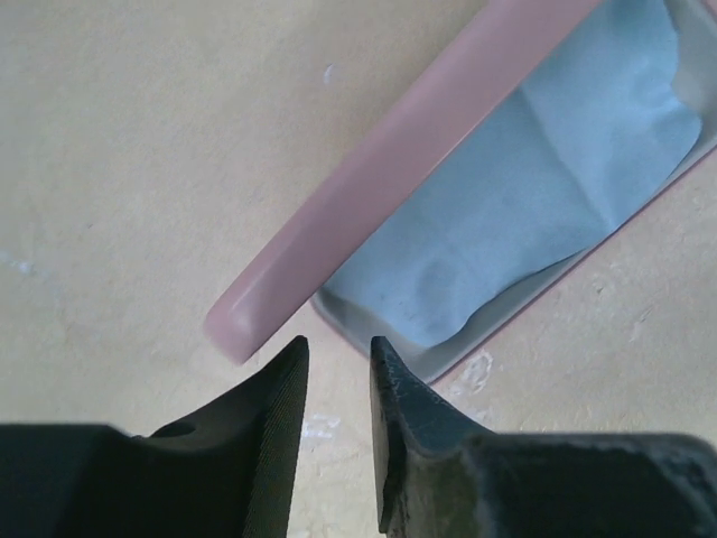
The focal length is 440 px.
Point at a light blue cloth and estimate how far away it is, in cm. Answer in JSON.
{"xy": [586, 140], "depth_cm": 15.8}
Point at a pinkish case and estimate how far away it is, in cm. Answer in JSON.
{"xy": [486, 62], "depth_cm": 7.9}
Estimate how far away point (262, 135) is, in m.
0.167
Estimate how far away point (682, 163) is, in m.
0.152
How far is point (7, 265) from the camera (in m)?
0.190
